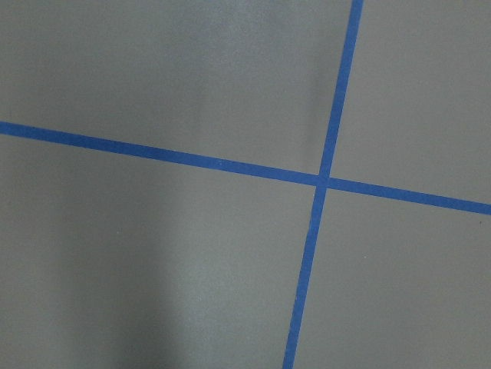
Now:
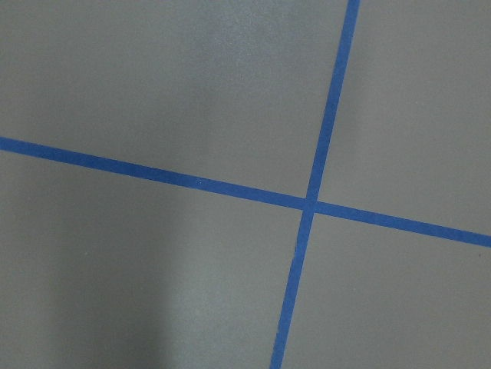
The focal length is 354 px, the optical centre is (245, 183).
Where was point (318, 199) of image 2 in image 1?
[331, 175]
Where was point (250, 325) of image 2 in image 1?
[269, 295]
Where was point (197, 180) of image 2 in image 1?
[216, 161]
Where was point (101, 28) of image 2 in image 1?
[118, 17]
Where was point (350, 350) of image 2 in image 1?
[362, 315]
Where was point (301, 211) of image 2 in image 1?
[314, 187]
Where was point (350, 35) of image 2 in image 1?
[357, 16]
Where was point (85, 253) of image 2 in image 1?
[113, 233]
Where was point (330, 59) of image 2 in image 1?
[339, 40]
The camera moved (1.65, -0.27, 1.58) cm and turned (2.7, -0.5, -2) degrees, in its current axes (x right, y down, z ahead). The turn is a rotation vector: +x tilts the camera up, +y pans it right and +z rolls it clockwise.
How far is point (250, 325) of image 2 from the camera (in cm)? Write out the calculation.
Same point in image 1: (269, 295)
Lens distortion: small
Without the rotation = (269, 295) rotated by (-2.7, 0.5, 2) degrees = (268, 315)
Shift in x = 268 - 250 = 18 px
Pixels from centre = 268 - 245 = 23 px
Depth = (focal length * move right - pixels from centre * move ahead) / shift = (354 * 1.65 - 23 * 1.58) / 18 = (584.1 - 36.34) / 18 = 547.76 / 18 = 30.4 cm
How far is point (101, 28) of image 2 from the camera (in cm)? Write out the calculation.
Same point in image 1: (118, 17)
Lens distortion: small
Without the rotation = (118, 17) rotated by (-2.7, 0.5, 2) degrees = (130, 33)
Shift in x = 130 - 101 = 29 px
Pixels from centre = 130 - 245 = -115 px
Depth = (focal length * move right - pixels from centre * move ahead) / shift = (354 * 1.65 - (-115) * 1.58) / 29 = (584.1 - (-181.7)) / 29 = 765.8 / 29 = 26.4 cm
